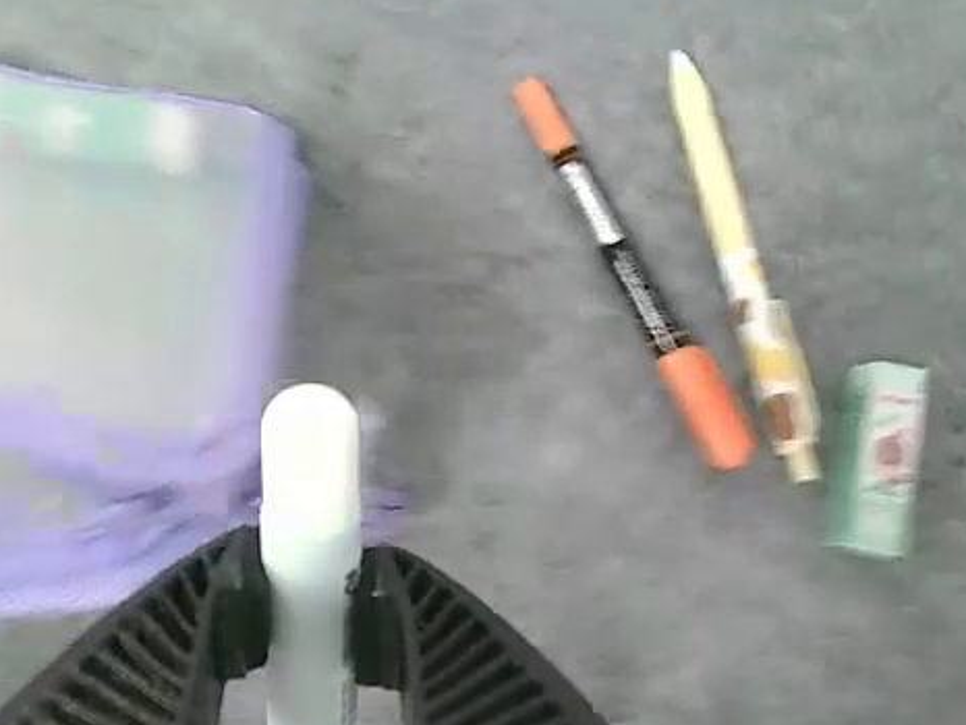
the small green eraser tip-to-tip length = 2.4 in.
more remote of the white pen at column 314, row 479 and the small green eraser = The small green eraser.
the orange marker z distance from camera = 12.0 in.
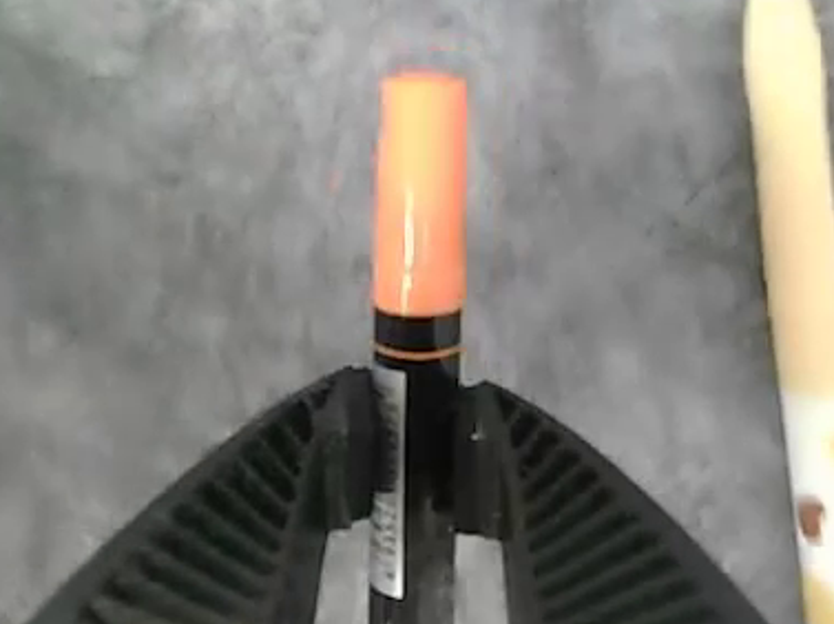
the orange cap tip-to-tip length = 1.1 in.
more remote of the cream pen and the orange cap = The cream pen.
